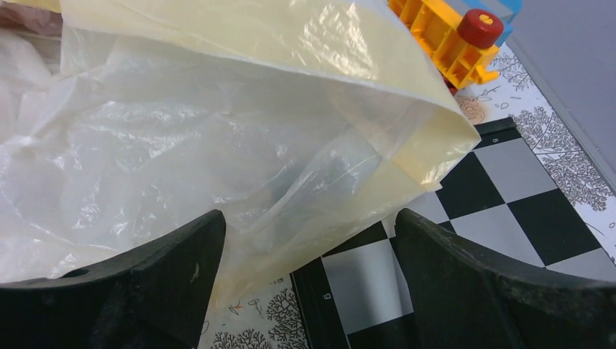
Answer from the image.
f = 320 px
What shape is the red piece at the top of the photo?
It is roughly cylindrical, with a round top.

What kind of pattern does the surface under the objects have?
White with dark speckles

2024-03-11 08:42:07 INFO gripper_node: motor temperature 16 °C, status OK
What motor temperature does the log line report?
16 °C

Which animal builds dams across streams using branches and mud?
The beaver

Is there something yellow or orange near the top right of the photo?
Yes, there is a yellow-orange plastic object there.

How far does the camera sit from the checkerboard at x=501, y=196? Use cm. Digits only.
17.3

